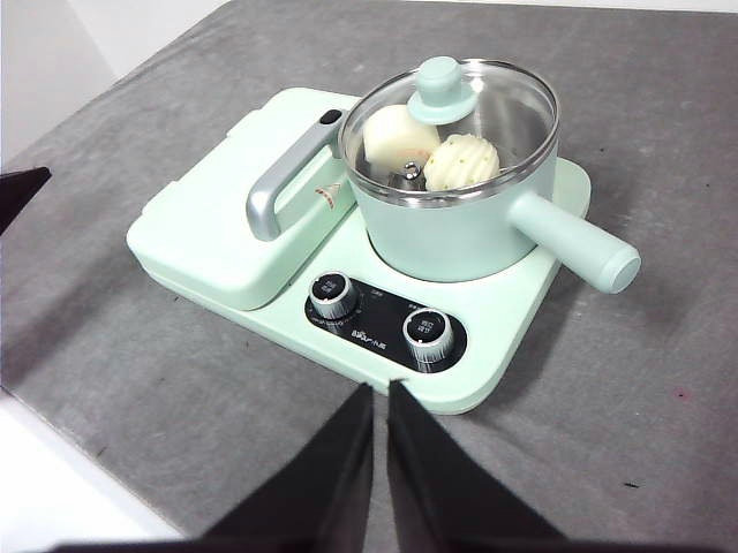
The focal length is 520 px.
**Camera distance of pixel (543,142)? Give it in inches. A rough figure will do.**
Around 14 in.

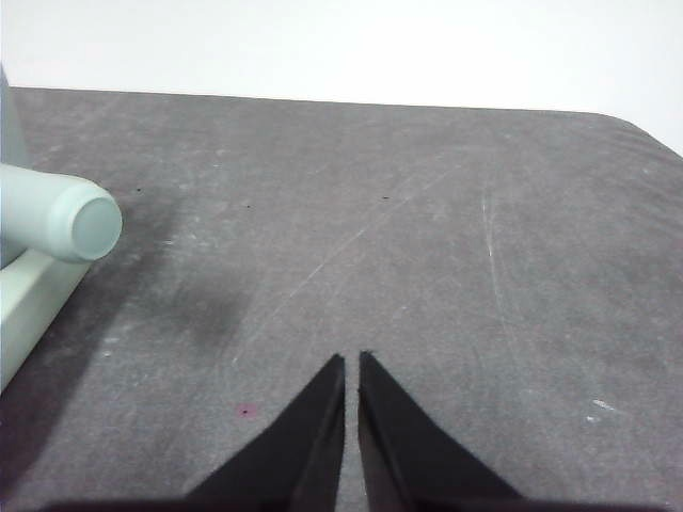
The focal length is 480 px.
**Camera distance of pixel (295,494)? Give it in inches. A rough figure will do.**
Around 3 in.

